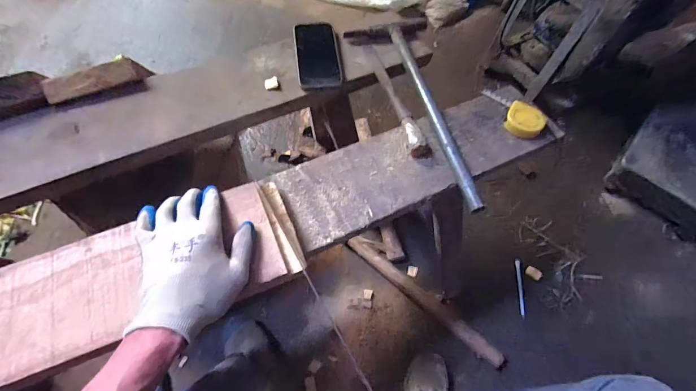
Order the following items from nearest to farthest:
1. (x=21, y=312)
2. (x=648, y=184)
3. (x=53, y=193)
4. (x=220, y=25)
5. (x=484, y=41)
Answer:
(x=21, y=312)
(x=53, y=193)
(x=648, y=184)
(x=484, y=41)
(x=220, y=25)

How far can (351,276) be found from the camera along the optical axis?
91.3 centimetres

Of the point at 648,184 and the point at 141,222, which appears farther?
the point at 648,184

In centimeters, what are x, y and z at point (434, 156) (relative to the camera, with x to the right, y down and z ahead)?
(13.3, -6.0, 50.9)

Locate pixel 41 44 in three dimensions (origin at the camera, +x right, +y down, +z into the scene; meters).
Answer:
(-1.184, -0.582, 1.279)

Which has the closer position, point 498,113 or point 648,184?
point 498,113

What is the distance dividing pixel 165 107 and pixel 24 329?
0.34 meters

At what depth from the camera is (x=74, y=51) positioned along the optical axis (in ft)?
4.22

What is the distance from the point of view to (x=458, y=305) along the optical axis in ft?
2.76

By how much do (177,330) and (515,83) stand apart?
4.175 ft

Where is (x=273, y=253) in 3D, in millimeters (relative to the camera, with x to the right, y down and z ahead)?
(-88, 69, 391)

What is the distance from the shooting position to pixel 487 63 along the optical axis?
122.0 centimetres

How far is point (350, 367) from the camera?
30.78 inches

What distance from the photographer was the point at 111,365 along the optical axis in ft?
0.91

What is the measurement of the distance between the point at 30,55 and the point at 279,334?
1445mm

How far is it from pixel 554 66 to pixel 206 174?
105.7cm

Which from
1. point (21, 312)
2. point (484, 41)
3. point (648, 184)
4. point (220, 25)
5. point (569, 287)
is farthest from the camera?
point (220, 25)

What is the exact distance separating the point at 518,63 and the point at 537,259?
679 mm

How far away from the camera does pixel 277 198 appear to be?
17.21 inches

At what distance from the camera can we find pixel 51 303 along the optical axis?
1.164 feet

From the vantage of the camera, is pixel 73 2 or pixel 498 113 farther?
pixel 73 2

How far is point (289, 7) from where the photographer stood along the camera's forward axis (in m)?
1.46

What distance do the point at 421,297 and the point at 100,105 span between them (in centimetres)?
78.9
